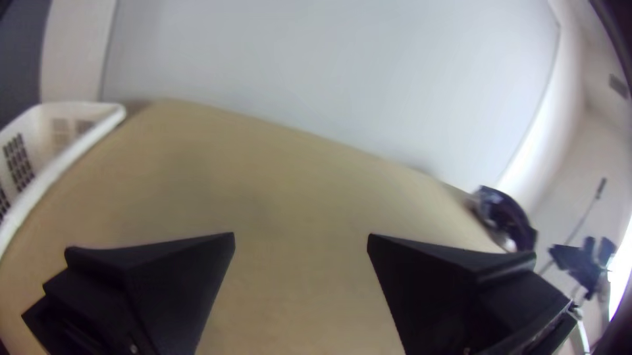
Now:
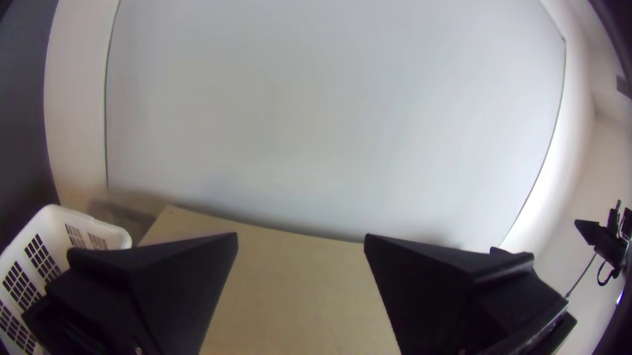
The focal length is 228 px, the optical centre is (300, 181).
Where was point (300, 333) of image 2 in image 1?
[352, 239]
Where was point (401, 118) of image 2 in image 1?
[431, 72]
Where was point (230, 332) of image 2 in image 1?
[270, 227]
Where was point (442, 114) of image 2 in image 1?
[467, 74]
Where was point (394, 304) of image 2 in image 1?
on the gripper
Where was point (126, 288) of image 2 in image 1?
on the gripper
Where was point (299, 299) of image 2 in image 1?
[346, 211]
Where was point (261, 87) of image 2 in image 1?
[307, 32]
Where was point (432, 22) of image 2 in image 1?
out of view
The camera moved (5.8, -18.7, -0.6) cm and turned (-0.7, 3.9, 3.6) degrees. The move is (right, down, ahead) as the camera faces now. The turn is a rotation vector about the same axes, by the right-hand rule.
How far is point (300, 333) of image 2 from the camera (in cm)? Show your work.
Same point in image 1: (352, 239)
Lens distortion: too large to triangulate
Estimated depth ≈ 33.1 cm
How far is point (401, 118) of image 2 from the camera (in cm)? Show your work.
Same point in image 1: (431, 72)
Lens distortion: too large to triangulate
Estimated depth ≈ 57.3 cm
